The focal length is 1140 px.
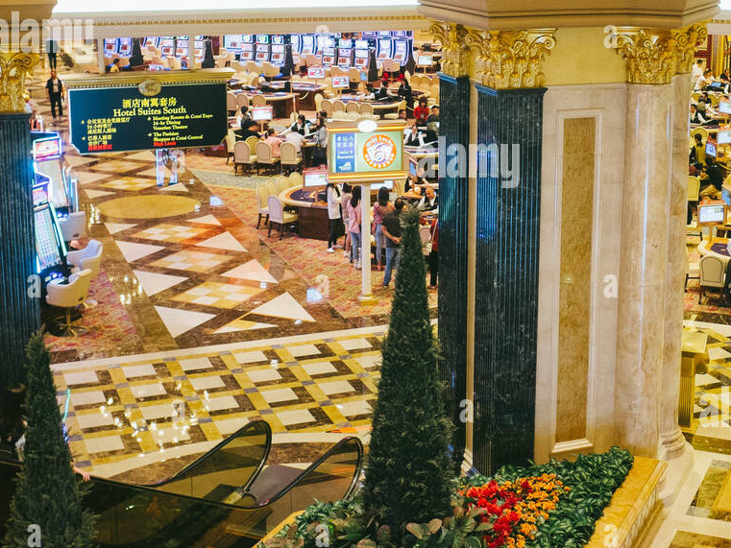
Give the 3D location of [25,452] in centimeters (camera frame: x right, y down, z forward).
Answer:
(-159, 83, 559)

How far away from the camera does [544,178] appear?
8.36 meters

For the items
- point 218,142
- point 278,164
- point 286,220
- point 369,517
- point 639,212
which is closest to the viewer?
point 369,517

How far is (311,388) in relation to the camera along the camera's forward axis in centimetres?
1194

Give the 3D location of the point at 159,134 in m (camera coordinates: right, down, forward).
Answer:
(-1.91, -1.31, 10.81)

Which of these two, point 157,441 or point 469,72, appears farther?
point 157,441

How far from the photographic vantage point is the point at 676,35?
27.3 feet

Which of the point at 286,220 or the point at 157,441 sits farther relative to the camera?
the point at 286,220

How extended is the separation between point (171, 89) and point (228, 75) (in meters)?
0.54

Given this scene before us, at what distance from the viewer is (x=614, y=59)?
8297mm

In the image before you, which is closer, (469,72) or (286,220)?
(469,72)

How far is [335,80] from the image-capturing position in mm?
27043

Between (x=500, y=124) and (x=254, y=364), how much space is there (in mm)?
5347

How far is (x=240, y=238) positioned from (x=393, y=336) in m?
10.6

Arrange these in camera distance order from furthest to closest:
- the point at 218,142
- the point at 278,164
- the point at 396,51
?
the point at 396,51
the point at 278,164
the point at 218,142

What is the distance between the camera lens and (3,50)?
22.9 ft

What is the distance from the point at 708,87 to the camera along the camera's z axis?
2640 centimetres

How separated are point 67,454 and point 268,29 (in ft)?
22.7

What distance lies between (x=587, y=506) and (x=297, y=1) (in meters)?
6.31

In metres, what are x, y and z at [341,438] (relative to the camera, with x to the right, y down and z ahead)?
(-0.22, 1.53, 10.78)

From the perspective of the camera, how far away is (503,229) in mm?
8305

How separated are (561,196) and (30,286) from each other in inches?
148

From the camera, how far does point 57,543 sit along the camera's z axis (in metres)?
5.60
